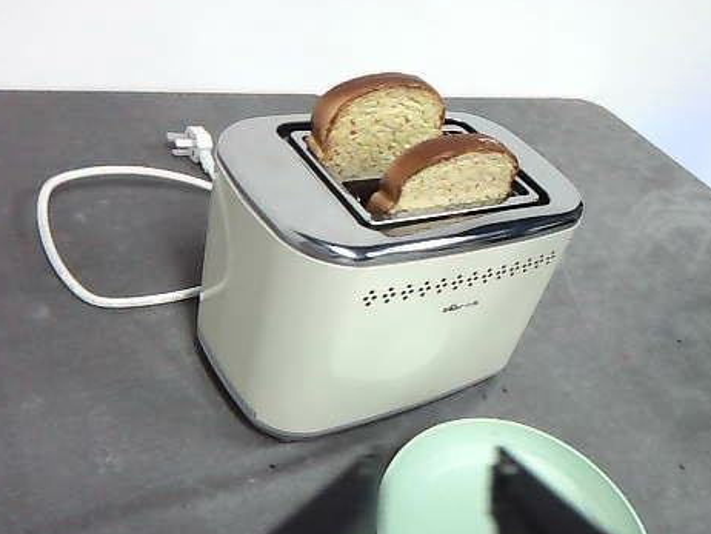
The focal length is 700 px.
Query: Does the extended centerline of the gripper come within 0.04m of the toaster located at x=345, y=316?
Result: No
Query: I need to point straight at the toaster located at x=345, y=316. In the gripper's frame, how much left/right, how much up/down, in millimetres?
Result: 54 left, then 65 down
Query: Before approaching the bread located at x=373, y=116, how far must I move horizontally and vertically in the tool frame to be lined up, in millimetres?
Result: 42 left, then 42 up
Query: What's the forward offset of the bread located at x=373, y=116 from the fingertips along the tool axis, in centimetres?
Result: 35.9
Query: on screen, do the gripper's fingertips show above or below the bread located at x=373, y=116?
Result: Below
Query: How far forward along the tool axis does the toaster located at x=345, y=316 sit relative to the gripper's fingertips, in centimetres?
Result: 27.2
